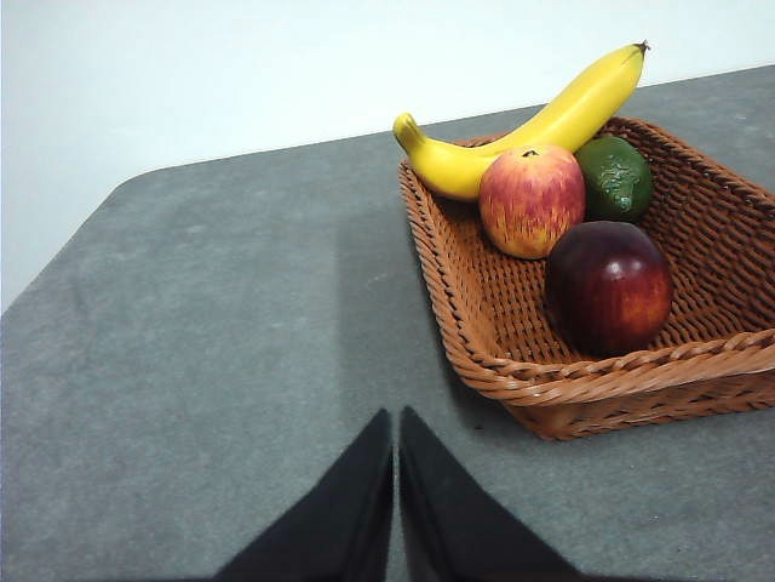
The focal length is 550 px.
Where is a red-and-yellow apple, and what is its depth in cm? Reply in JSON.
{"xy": [530, 188], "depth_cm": 34.3}
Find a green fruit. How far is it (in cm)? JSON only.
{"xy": [618, 175], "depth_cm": 36.8}
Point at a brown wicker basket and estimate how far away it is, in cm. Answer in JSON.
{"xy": [709, 364], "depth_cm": 20.4}
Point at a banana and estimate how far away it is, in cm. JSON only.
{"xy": [451, 169], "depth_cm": 39.2}
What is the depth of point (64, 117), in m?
0.65
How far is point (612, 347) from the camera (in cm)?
27.3
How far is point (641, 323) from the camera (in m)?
0.26
